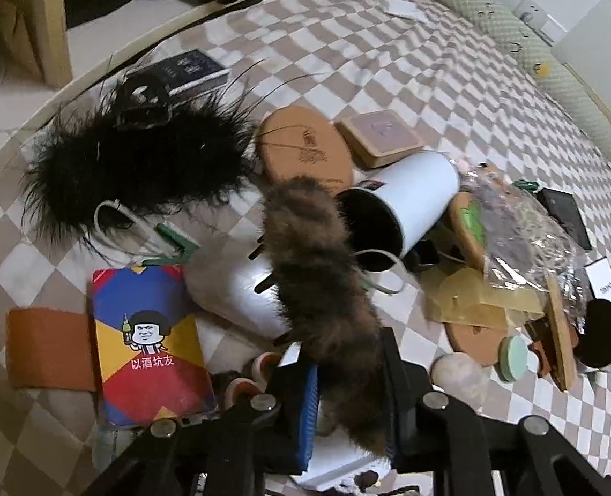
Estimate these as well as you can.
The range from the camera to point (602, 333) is 29 cm.
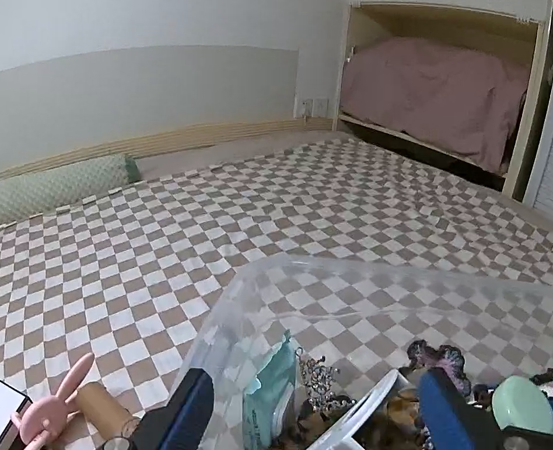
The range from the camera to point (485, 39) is 112 cm.
